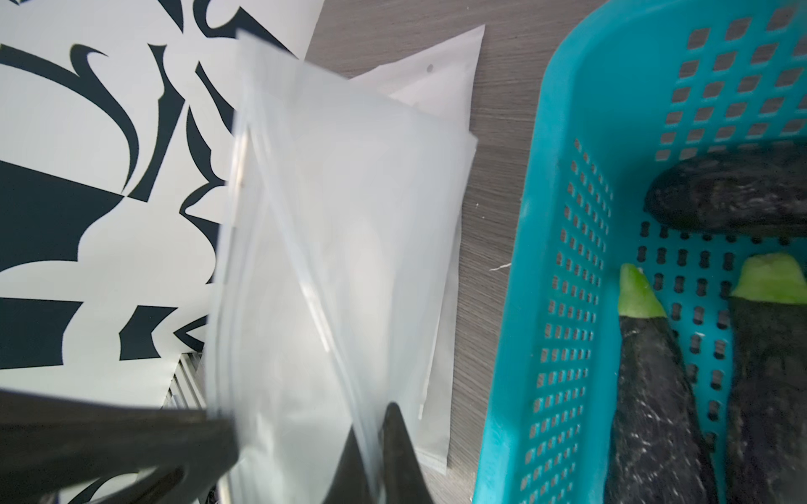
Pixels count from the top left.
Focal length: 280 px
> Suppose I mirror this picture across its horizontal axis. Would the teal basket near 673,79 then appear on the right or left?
right
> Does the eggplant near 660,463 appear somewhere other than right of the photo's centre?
no
